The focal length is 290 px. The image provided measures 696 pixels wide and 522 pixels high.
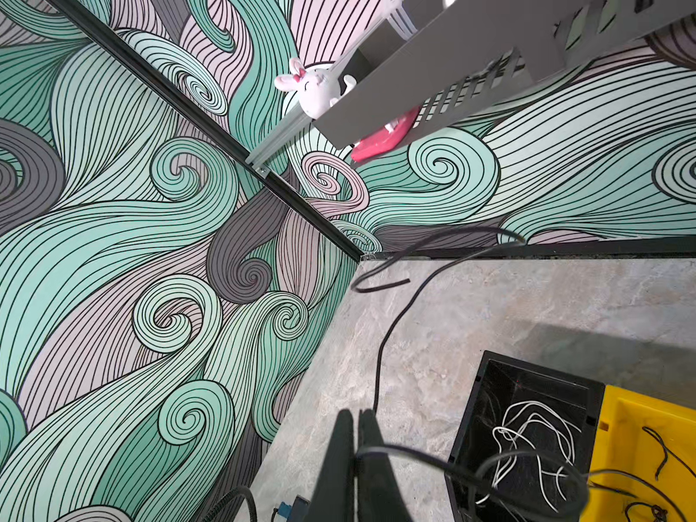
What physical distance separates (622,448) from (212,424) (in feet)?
2.468

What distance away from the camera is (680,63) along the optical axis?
0.243 metres

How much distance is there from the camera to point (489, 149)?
0.407 m

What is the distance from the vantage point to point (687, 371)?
286 millimetres

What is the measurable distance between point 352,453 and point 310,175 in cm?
67.5

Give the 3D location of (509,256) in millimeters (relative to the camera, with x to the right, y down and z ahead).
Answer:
(291, -7, 521)

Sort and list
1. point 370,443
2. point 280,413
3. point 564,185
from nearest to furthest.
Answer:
point 370,443
point 564,185
point 280,413

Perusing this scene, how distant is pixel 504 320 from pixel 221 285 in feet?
2.018

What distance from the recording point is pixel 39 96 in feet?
1.816

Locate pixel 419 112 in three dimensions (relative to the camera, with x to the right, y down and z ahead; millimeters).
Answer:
(60, -115, 240)

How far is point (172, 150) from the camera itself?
0.668m

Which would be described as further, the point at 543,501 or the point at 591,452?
the point at 543,501

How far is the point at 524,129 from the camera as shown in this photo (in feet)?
1.180

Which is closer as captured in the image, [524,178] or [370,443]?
[370,443]

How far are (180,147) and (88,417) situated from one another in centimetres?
55.1

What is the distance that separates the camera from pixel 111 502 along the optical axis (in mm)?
608

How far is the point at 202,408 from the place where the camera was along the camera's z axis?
2.292 feet

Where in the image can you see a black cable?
(379, 363)
